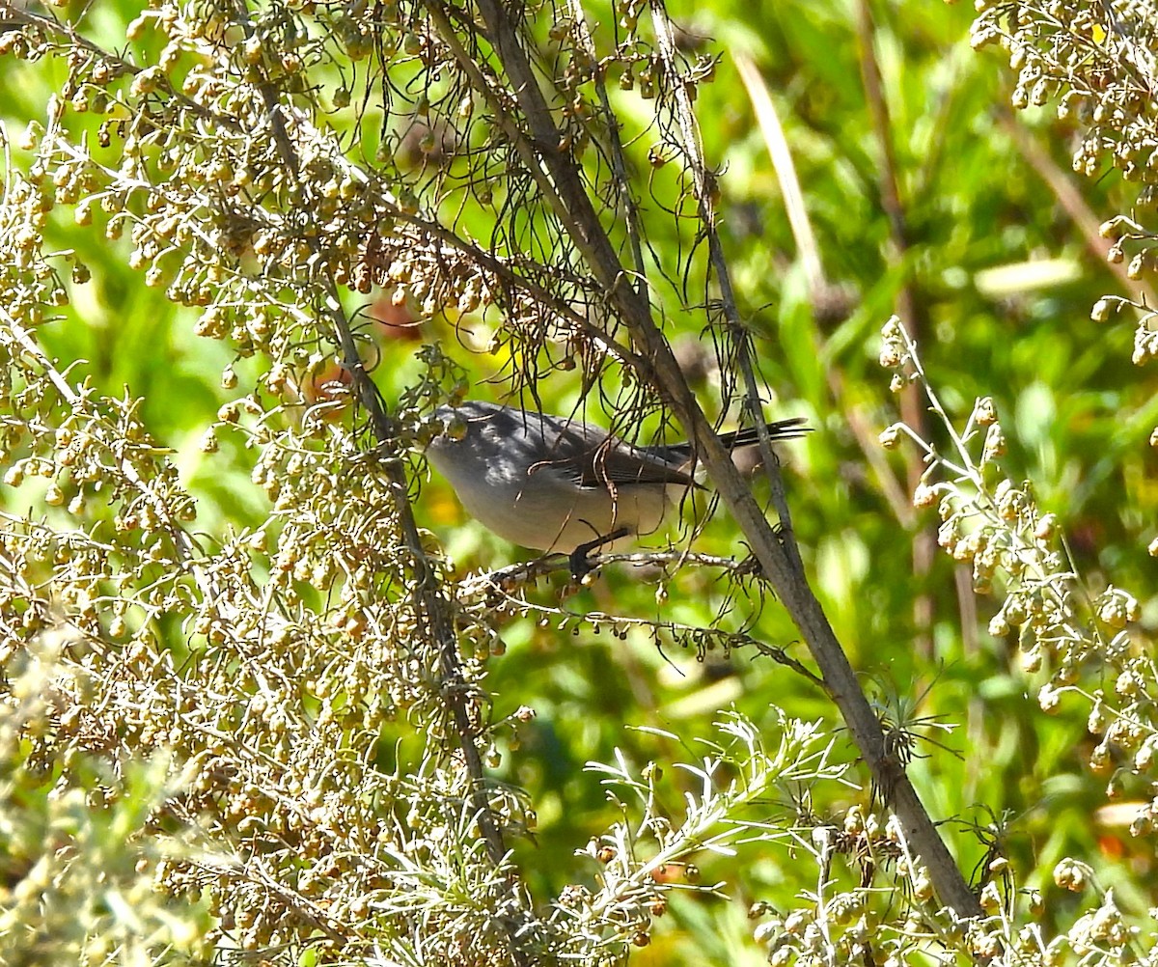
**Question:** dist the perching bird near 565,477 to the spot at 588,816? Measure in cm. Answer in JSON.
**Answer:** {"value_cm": 9.4}

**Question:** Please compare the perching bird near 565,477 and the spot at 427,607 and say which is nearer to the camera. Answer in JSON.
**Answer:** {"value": "spot at 427,607"}

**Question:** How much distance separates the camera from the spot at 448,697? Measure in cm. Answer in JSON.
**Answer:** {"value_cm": 34.6}

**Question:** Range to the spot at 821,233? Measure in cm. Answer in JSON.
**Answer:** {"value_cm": 61.3}

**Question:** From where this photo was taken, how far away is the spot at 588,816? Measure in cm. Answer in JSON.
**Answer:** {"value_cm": 56.9}

